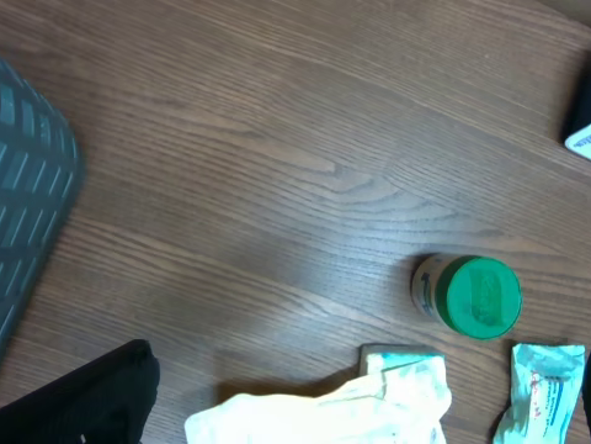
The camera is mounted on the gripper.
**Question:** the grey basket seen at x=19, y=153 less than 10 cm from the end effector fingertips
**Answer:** No.

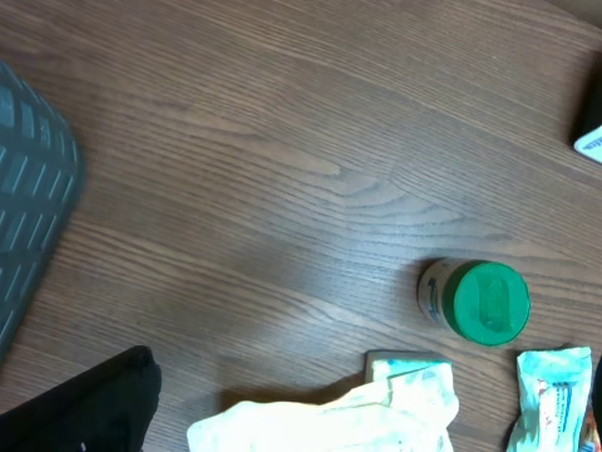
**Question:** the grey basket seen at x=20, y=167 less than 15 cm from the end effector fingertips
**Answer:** No.

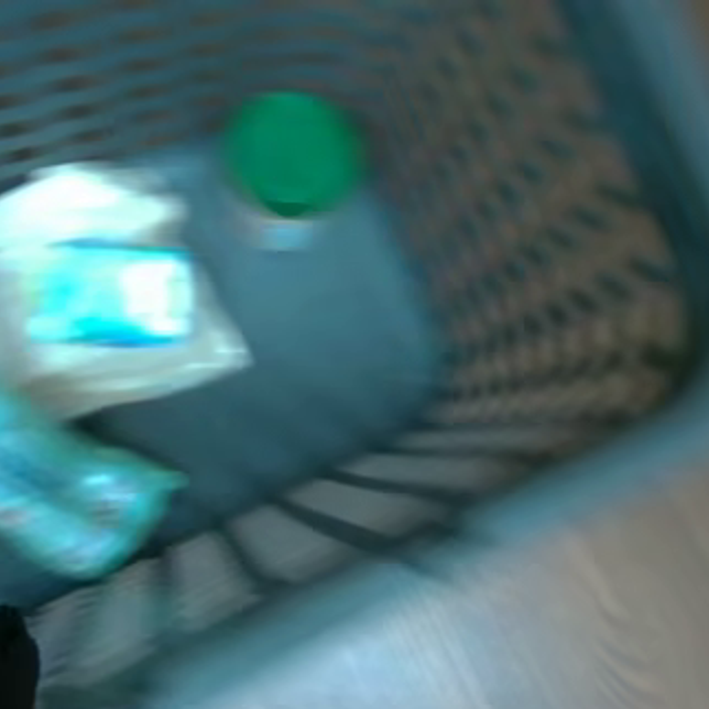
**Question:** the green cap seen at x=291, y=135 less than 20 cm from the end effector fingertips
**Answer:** No.

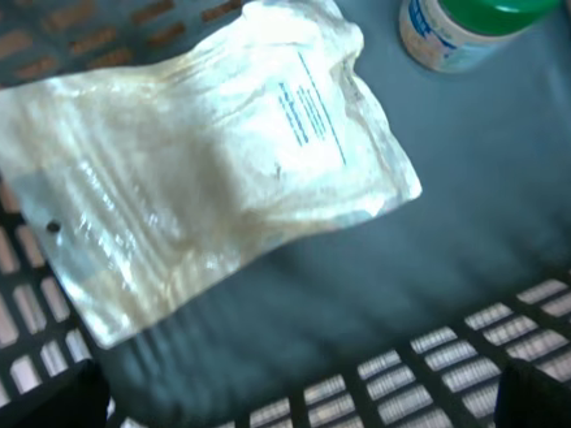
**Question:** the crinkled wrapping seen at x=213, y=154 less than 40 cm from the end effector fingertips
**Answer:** Yes.

